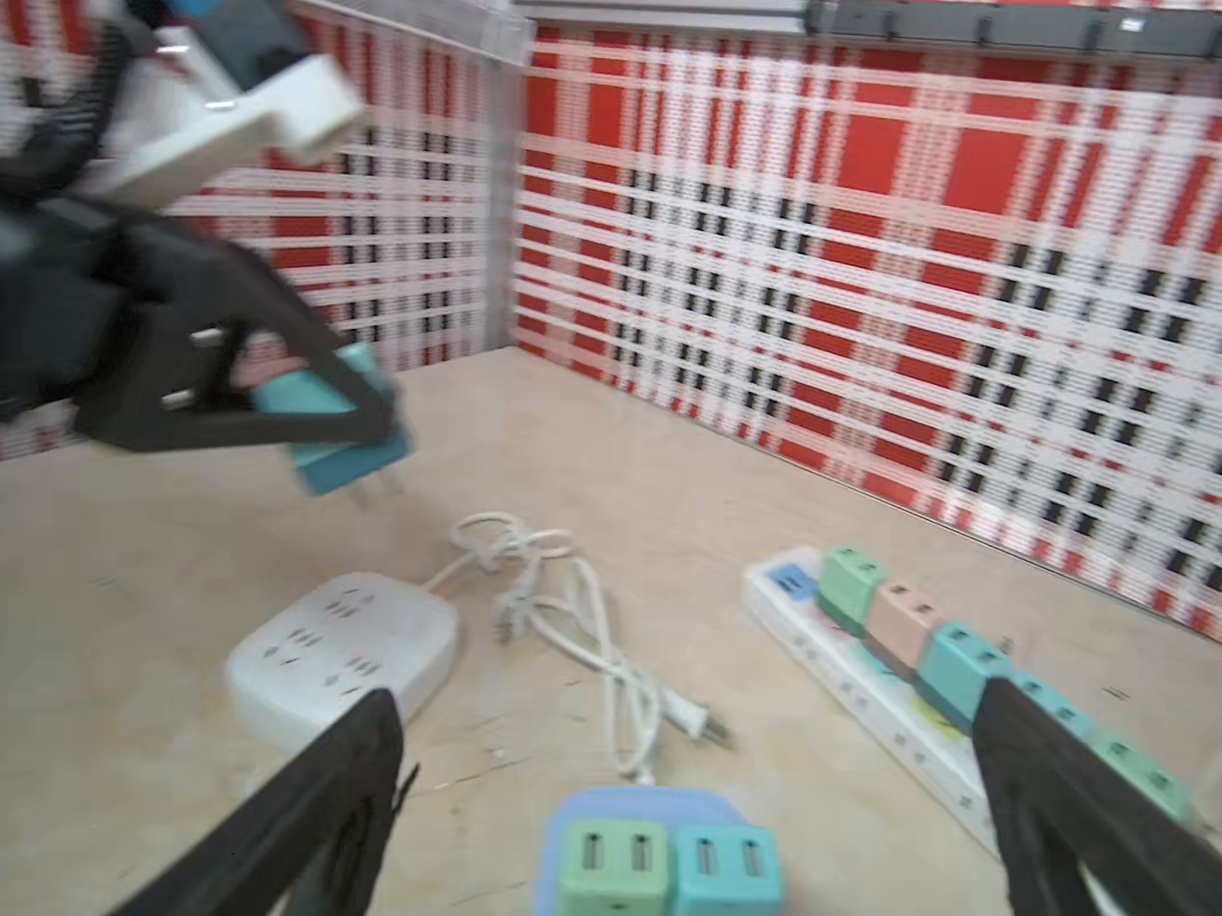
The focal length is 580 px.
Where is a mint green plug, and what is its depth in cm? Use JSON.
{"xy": [614, 854], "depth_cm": 21.4}
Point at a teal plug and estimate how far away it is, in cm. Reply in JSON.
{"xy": [327, 463], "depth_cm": 22.4}
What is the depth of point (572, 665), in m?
0.384
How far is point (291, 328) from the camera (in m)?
0.197
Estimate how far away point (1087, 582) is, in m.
0.615
